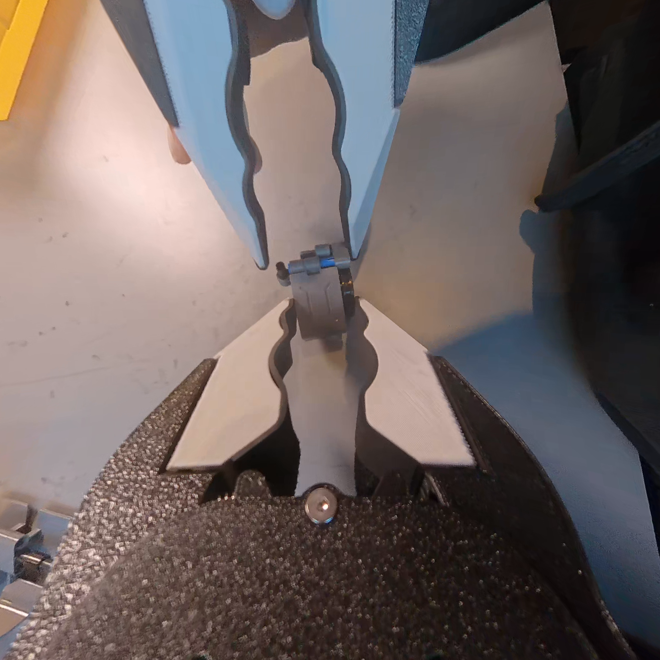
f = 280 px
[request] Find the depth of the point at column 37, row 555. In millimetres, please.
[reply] approx. 161mm
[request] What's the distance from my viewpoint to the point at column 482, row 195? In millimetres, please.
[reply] approx. 179mm
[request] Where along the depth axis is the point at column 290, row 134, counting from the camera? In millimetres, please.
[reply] approx. 202mm
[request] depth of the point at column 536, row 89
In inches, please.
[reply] approx. 7.3in
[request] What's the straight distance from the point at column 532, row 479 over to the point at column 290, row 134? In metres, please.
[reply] approx. 0.237m
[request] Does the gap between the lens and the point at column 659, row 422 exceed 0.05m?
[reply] yes
